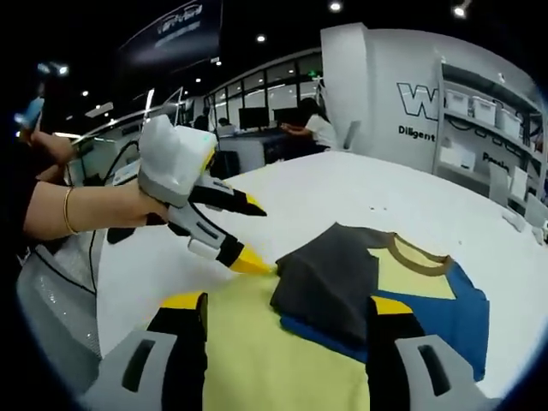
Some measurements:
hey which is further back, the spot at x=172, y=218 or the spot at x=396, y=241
The spot at x=396, y=241.
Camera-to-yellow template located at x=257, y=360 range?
137 millimetres.
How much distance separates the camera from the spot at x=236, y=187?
546 millimetres.
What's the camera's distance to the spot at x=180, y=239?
323 millimetres.
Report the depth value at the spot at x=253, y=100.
3958 millimetres.
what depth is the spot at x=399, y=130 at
1881 millimetres.
